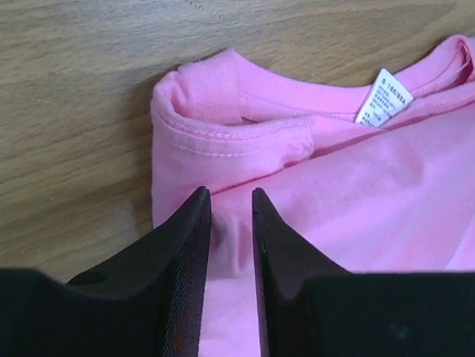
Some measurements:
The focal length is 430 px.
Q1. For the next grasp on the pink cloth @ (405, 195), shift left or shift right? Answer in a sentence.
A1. I'd say right.

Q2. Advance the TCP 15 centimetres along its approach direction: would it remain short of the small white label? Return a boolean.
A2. false

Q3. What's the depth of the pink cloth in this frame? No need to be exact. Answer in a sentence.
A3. It's roughly 20 centimetres from the lens.

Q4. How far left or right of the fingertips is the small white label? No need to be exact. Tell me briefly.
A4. About 8 centimetres right.

